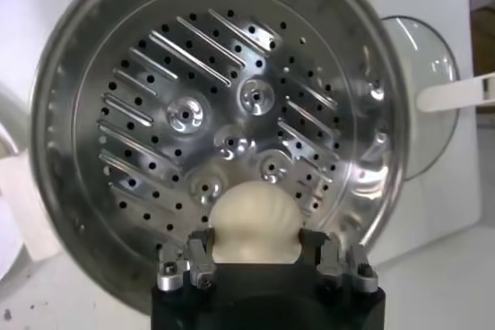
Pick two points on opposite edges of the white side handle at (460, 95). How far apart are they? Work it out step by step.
Physical size ≈ 4.0 cm
Edge pixels: (457, 81), (463, 106)
Size in pixels = √((463 − 457)² + (106 − 81)²) = 26 px
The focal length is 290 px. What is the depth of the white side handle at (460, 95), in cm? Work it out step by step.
Distance from the camera = focal length × physical size / size in pixels = 290 × 4.0 / 26 = 44.6 cm
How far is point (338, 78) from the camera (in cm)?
31.0
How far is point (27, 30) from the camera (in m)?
0.36
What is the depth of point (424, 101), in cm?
46.3
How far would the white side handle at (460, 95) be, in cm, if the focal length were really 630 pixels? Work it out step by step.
Distance from the camera = focal length × physical size / size in pixels = 630 × 4.0 / 26 = 96.9 cm
